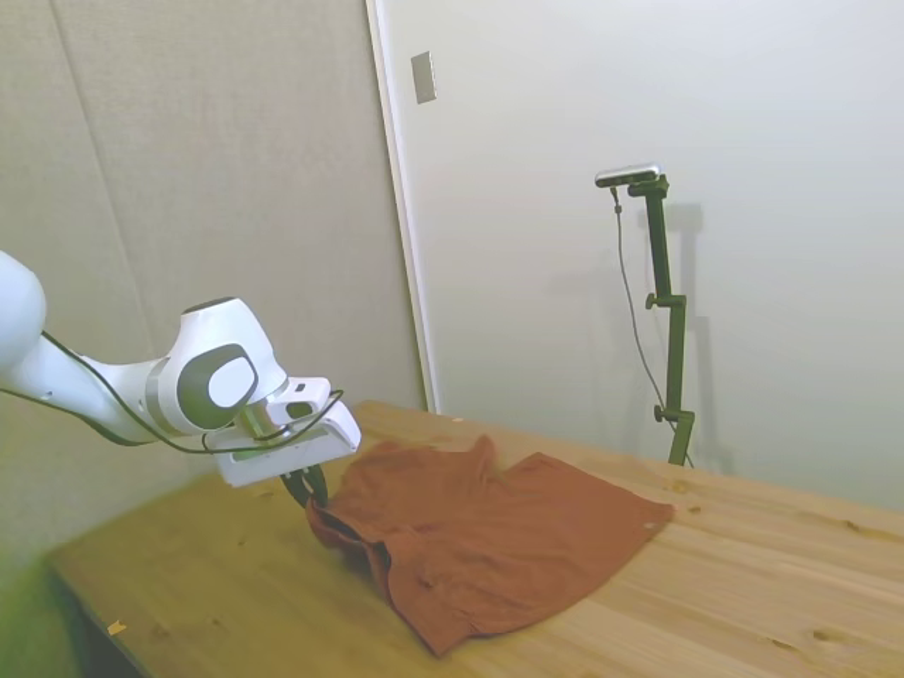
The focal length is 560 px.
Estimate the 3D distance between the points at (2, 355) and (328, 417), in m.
0.352
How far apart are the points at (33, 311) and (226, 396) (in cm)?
20.7
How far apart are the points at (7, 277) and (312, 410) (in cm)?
35.0
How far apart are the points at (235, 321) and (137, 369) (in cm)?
11.9
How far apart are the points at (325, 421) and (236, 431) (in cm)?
13.5
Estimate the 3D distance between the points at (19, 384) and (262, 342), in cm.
24.7
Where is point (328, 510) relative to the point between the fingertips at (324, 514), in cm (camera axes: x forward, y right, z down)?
-0.8, 0.8, -0.9
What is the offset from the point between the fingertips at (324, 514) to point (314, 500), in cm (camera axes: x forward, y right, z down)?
-2.3, -0.9, -2.7
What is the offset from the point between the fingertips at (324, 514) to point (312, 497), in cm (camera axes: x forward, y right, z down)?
-2.5, -1.0, -3.2
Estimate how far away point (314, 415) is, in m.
0.729
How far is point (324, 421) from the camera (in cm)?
73.4
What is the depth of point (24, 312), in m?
0.463
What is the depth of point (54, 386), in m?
0.584
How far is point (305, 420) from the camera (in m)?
0.730
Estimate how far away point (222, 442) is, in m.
0.759
